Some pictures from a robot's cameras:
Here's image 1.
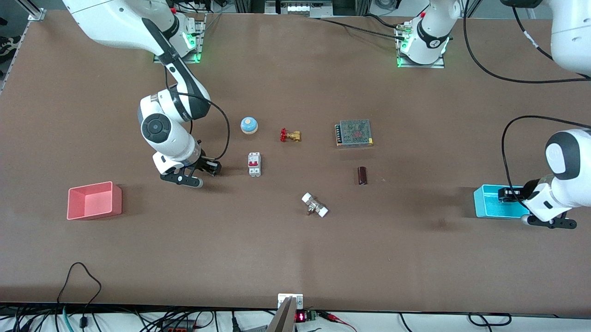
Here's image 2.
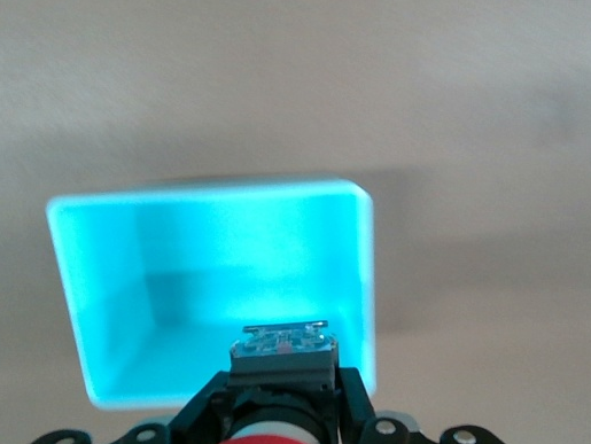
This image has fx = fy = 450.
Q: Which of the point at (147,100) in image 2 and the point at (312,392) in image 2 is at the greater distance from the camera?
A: I'd go with the point at (147,100) in image 2.
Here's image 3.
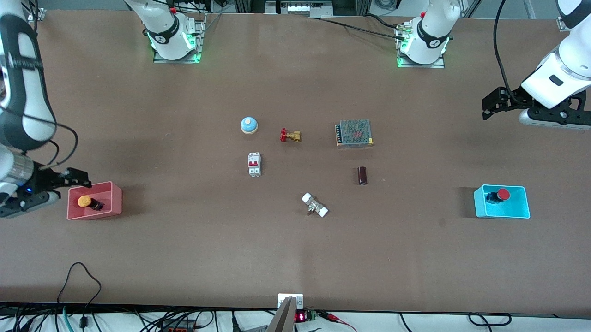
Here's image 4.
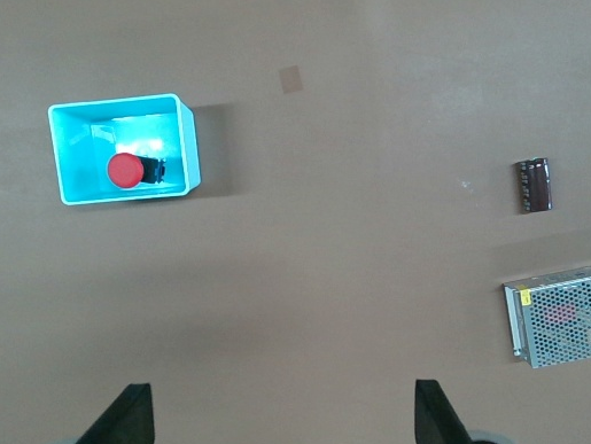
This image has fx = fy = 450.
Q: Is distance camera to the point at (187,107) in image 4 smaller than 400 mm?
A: Nope
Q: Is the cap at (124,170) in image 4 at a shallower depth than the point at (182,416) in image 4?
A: Yep
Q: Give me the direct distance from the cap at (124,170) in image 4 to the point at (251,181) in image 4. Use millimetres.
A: Roughly 146 mm in a straight line.
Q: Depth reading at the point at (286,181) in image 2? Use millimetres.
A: It's about 267 mm away.
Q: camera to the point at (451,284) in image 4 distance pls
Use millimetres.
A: Approximately 551 mm.
